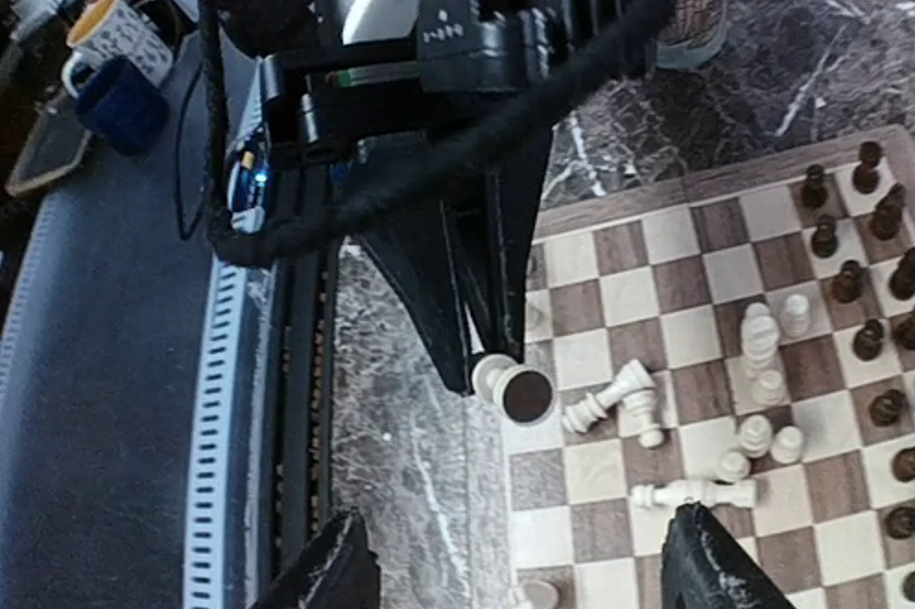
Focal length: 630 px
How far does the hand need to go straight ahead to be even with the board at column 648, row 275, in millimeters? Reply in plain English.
The gripper's remaining advance to be level with the board at column 648, row 275 is 234 mm.
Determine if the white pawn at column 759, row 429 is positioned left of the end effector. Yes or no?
No.
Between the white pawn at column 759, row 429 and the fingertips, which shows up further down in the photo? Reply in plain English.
The fingertips are further down in the photo.
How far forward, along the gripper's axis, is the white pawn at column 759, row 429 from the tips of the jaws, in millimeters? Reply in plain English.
To be level with the white pawn at column 759, row 429, the gripper must still advance 132 mm.
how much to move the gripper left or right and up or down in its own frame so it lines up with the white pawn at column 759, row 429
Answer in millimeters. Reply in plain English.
The sideways and vertical offset from the gripper's axis to the white pawn at column 759, row 429 is 107 mm to the right and 110 mm down.
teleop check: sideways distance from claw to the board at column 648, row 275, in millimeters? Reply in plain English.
Lining my fingers up with the board at column 648, row 275 takes a sideways move of 71 mm to the right.
